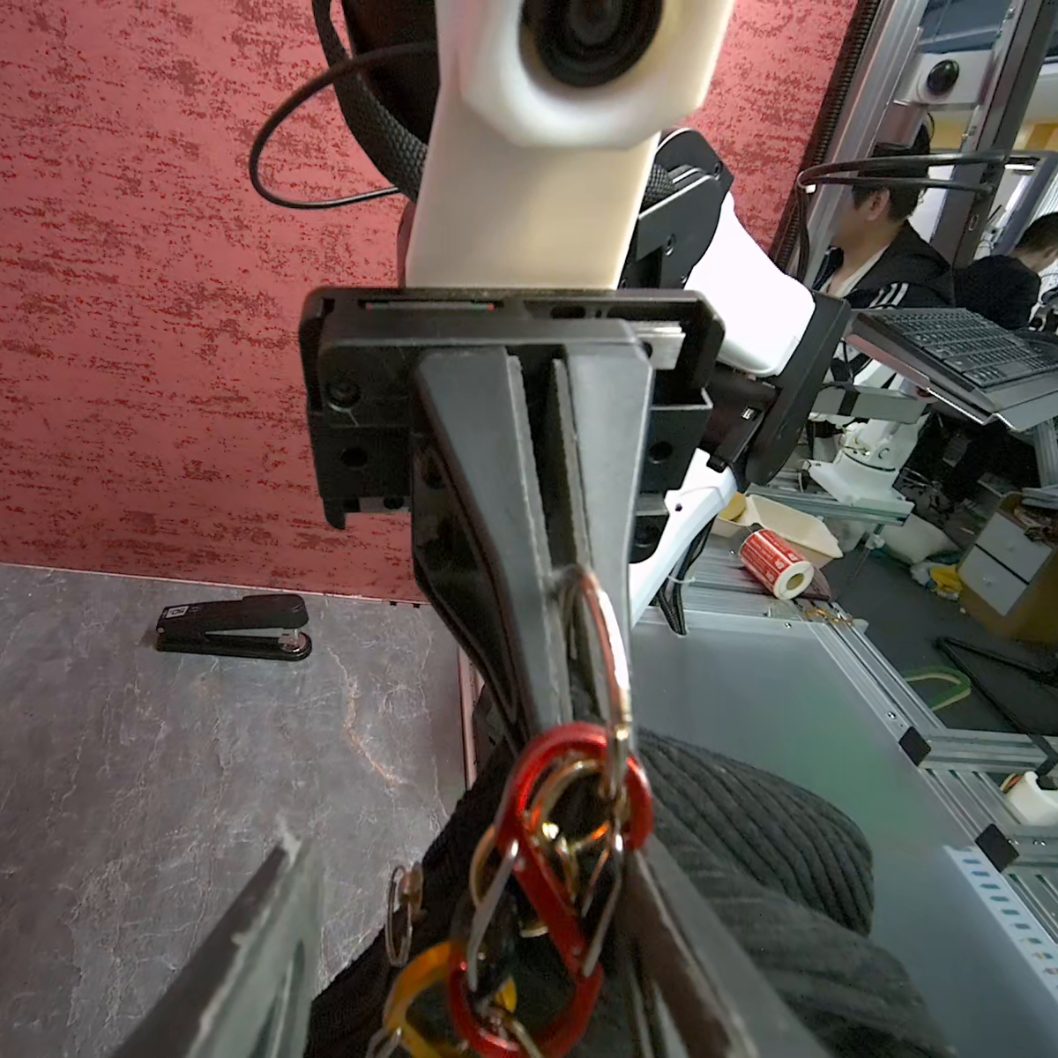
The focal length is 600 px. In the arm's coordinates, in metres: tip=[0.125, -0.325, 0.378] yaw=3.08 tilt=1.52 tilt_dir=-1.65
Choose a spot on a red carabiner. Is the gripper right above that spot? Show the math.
Red carabiner: pixel (550, 880)
Where the gripper would land: (467, 861)
Error right in the image ≈ 0.011 m
Error up in the image ≈ -0.006 m
Image right, in the arm's axes = (cos(yaw), sin(yaw)) = (cos(3.08), sin(3.08)) = (-0.998, 0.062)
Image up, in the arm's axes = (-sin(yaw), cos(yaw)) = (-0.062, -0.998)
Move = error right × image right + error up × image up = 0.011 × (-0.998, 0.062) + (-0.006) × (-0.062, -0.998) = (-0.011, 0.007) m
Target = tip + move = (0.125, -0.325) + (-0.011, 0.007) = (0.114, -0.318) m
Distance to move = √((-0.011)² + 0.007²) = 0.013 m
Lined up (within 0.02 m)? 0.013 < 0.02, so yes
